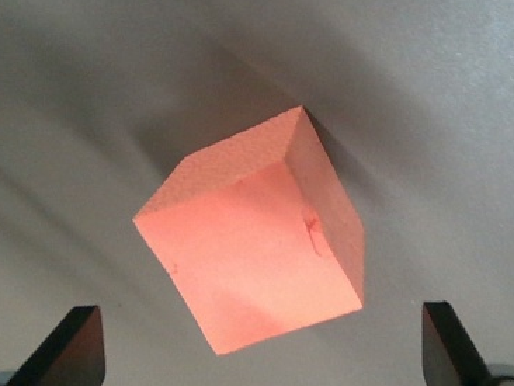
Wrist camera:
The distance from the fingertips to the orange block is 1 inch.
